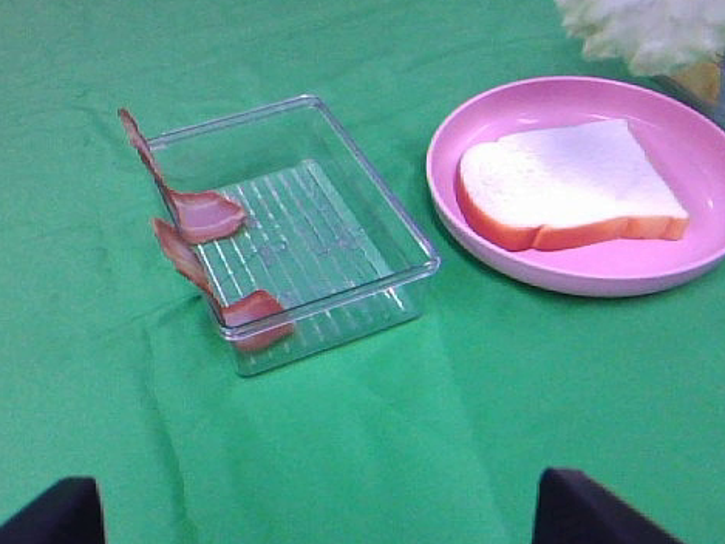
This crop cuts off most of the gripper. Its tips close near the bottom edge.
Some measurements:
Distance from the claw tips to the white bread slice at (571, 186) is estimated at 438 millimeters.
